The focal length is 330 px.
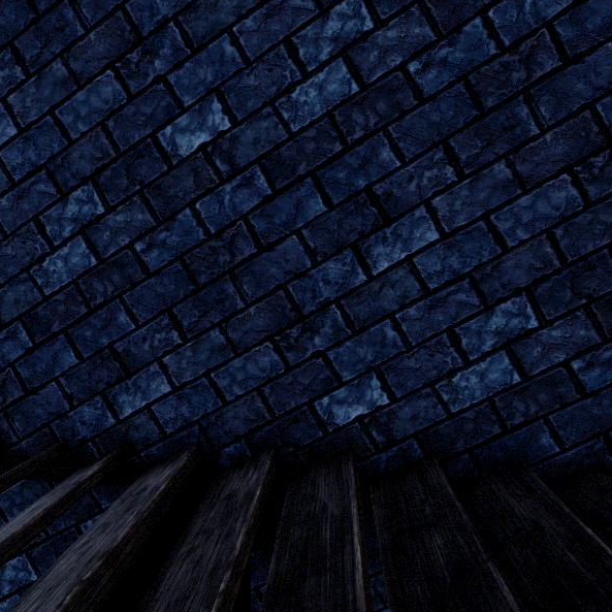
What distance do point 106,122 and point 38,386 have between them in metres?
1.41

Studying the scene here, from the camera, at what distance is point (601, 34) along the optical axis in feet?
4.56

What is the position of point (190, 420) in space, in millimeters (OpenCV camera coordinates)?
(-598, 592, 1684)

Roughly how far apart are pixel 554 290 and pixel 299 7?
1682 millimetres

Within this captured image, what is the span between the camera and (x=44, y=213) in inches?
65.5

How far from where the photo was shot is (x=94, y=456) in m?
1.75

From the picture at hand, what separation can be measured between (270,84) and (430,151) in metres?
0.78

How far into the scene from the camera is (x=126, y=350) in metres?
1.68

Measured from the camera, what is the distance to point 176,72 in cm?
155

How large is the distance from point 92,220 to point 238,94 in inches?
37.1

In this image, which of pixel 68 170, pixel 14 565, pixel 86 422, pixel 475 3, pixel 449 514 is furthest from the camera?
pixel 14 565

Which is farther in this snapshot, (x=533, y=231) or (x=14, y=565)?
(x=14, y=565)

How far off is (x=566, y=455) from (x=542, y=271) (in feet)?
2.81

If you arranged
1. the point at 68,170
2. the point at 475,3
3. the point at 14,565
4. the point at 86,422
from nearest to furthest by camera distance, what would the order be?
the point at 475,3, the point at 68,170, the point at 86,422, the point at 14,565

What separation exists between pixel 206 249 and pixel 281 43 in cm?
98

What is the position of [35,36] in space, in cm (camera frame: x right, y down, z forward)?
(-131, -130, 159)

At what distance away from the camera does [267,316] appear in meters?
1.60

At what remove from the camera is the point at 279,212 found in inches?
61.4

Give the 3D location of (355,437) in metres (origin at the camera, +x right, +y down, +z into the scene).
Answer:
(0.24, 0.64, 1.62)

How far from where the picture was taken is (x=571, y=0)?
139cm

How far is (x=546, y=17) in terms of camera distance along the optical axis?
4.60ft

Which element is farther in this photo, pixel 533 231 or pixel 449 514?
pixel 533 231
